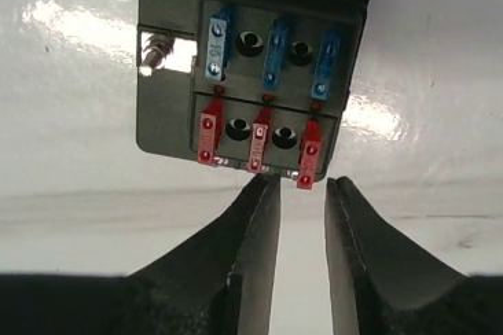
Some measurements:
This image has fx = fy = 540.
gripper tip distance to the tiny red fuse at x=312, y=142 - 22 millimetres
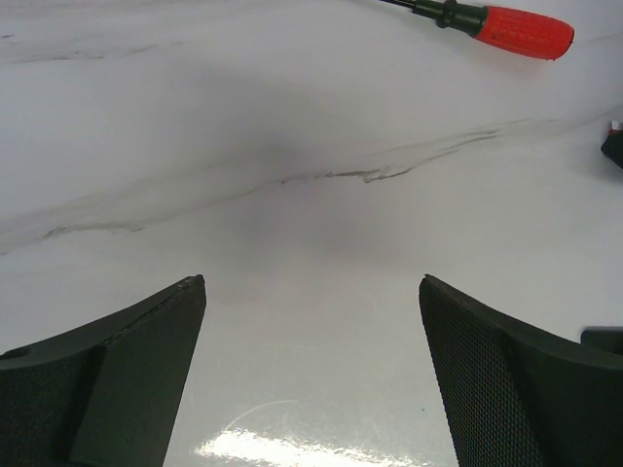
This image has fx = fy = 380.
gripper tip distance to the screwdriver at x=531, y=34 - 212 millimetres
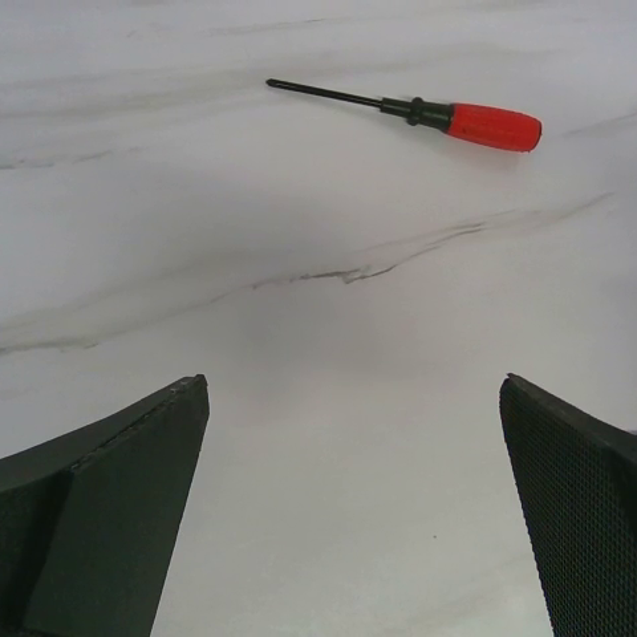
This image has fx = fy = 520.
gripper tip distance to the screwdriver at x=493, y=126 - 227 millimetres
